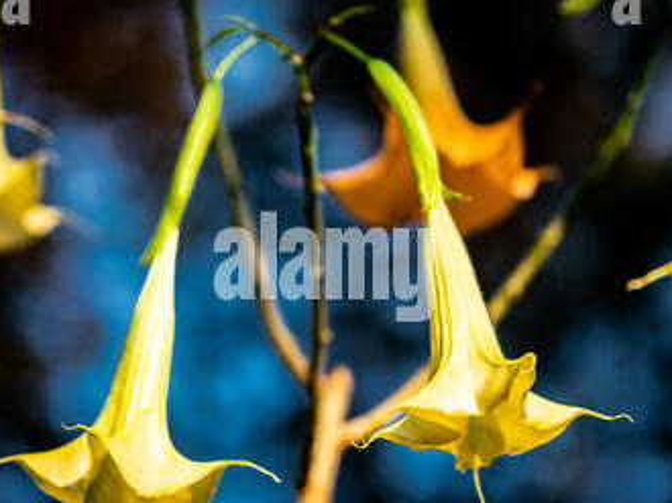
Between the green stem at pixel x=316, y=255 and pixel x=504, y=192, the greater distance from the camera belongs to pixel x=504, y=192.
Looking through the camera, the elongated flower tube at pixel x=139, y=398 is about 64.7 cm away.
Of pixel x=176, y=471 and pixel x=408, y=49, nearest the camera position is pixel x=176, y=471.
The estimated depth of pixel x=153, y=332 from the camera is 66.2 cm.
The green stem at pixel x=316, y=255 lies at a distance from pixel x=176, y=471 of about 16.6 cm.
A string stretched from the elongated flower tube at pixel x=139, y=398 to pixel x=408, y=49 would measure 36.5 cm.
